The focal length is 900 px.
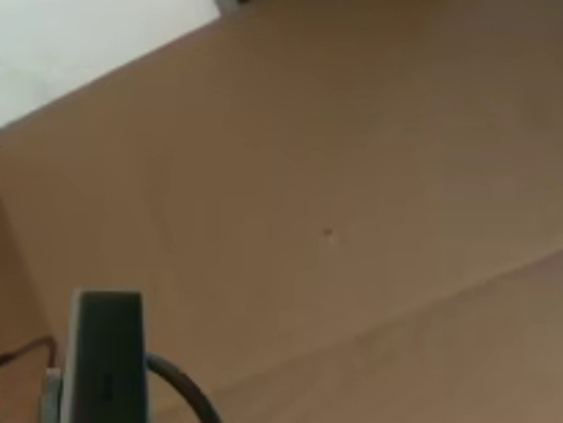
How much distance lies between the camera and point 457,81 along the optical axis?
1.053 m

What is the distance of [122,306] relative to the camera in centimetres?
10.2

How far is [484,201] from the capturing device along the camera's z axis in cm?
104.8

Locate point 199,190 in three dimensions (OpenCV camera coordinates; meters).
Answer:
(-0.101, -0.025, 1.082)

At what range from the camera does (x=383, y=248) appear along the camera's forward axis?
1057mm

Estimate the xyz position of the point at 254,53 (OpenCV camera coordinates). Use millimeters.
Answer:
(-35, -189, 1080)

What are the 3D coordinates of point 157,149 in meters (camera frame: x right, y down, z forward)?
(-0.153, -0.076, 1.090)

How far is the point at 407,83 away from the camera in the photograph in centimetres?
105.9

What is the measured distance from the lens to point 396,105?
3.474 feet

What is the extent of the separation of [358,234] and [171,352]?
26.0 cm

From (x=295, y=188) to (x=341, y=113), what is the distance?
3.98 inches

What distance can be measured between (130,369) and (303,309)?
976 millimetres

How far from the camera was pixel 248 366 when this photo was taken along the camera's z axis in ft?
3.496

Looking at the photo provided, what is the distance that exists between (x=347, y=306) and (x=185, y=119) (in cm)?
29.0

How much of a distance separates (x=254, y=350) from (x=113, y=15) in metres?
0.422

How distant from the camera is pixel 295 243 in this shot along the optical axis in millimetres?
1066

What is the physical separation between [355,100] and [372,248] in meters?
0.171

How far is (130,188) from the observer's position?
109.2cm
